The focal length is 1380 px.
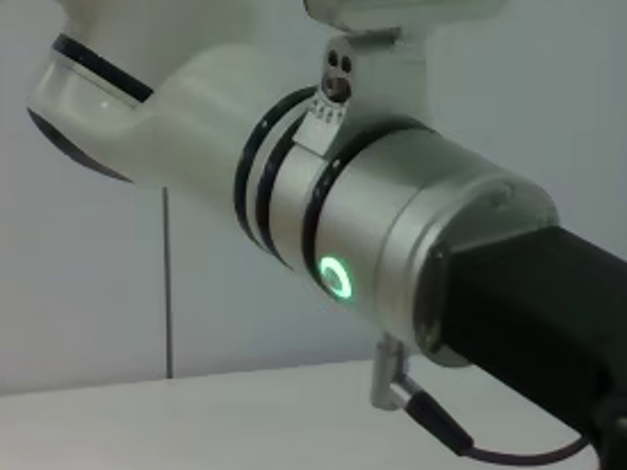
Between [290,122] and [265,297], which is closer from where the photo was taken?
[290,122]

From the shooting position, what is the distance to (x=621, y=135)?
908 millimetres

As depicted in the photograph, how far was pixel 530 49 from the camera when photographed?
87.1 cm

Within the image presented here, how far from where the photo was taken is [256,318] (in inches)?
33.12

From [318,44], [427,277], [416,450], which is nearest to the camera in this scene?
[427,277]

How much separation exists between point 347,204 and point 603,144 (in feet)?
1.728

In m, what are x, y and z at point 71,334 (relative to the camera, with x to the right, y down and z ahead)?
(-0.137, 0.056, 0.804)

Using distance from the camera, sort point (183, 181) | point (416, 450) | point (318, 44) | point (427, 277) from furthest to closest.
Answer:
point (318, 44) > point (416, 450) > point (183, 181) > point (427, 277)

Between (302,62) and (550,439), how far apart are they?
270 millimetres

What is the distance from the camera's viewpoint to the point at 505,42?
86.4cm

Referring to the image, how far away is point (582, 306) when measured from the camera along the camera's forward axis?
1.213ft

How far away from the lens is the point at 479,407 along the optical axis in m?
0.758

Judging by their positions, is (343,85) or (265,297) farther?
(265,297)

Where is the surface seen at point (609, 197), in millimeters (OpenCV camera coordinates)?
(198, -25, 913)

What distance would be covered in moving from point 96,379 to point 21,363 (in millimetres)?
44

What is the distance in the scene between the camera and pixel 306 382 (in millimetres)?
815

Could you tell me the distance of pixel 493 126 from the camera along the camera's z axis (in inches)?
34.34

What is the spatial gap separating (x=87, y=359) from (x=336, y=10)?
0.454 m

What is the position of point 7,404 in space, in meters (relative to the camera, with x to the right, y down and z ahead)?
(-0.166, 0.092, 0.774)

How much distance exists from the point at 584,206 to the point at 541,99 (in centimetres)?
8.1

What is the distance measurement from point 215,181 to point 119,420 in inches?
12.27

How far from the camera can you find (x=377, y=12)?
402 millimetres

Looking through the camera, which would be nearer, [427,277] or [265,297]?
[427,277]
